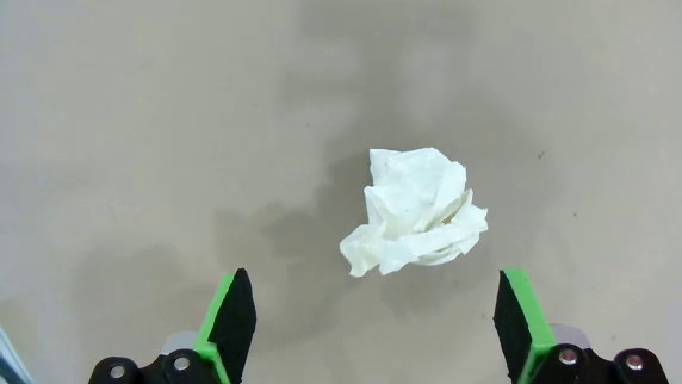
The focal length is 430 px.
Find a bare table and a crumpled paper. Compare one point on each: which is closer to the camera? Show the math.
Bare table: pixel (143, 42), depth ≈ 18.4 cm
Crumpled paper: pixel (415, 212), depth ≈ 16.3 cm
Comparison: 16.3 < 18.4
Closer to the camera: crumpled paper
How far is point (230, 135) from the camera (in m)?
0.192
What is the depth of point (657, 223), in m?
0.206
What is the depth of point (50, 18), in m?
0.179
